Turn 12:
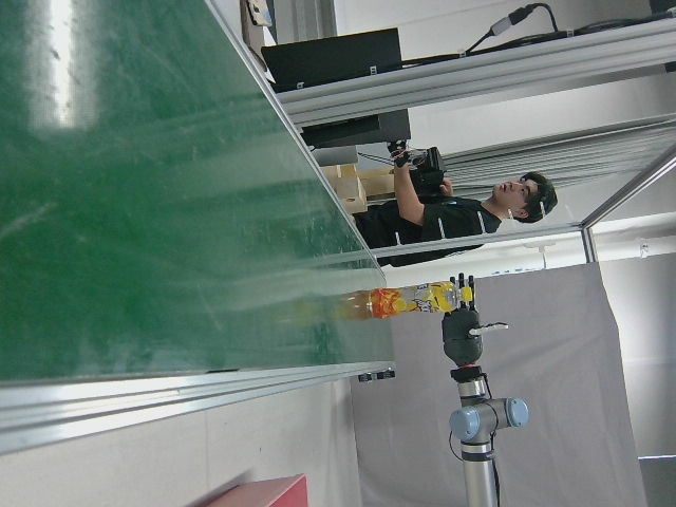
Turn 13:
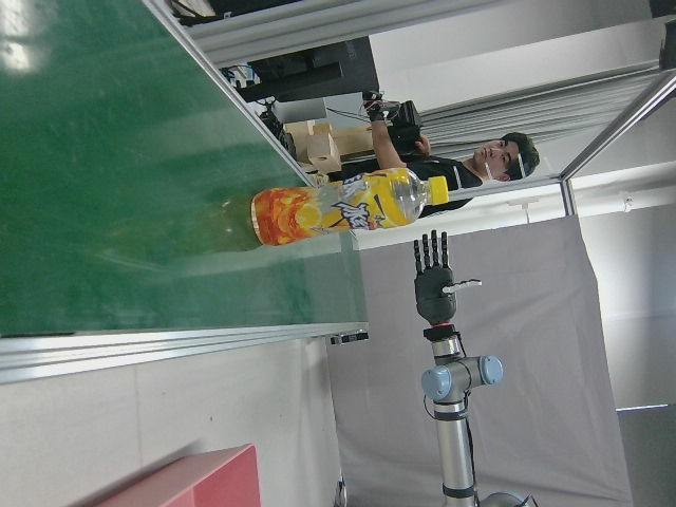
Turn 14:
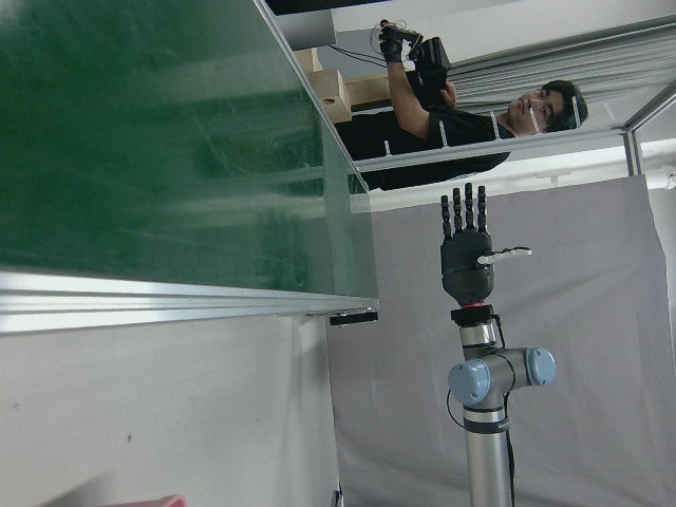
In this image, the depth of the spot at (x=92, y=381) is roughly 465 millimeters.
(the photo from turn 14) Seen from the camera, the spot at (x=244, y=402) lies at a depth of 812 millimeters.
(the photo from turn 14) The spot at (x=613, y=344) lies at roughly 1302 millimeters from the camera.
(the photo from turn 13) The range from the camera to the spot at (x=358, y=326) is 1261 millimeters.
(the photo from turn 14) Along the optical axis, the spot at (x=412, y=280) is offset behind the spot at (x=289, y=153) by 932 millimeters.
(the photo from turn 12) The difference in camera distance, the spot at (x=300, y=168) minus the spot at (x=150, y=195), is 318 millimeters.
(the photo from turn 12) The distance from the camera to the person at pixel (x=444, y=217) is 2032 millimeters.
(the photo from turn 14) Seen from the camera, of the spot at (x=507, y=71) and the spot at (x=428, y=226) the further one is the spot at (x=507, y=71).
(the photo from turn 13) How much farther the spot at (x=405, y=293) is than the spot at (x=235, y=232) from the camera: 1242 millimeters.
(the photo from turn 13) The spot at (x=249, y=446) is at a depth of 701 millimeters.
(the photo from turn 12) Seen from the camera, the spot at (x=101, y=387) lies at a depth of 179 millimeters.
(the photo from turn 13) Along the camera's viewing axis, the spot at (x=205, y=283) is 394 millimeters out.
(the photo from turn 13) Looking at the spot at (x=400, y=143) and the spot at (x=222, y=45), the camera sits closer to the spot at (x=222, y=45).
